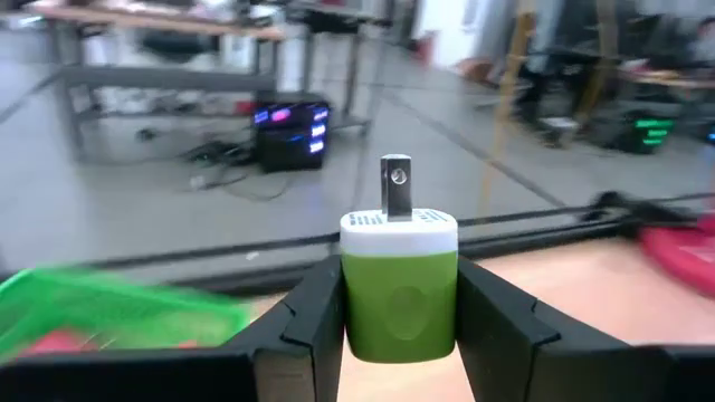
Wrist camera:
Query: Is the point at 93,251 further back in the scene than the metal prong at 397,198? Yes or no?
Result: yes
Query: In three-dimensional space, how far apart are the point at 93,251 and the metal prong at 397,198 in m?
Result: 1.88 meters
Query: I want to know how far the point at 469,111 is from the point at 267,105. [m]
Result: 3.16 meters
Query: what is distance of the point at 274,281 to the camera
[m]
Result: 0.32 meters
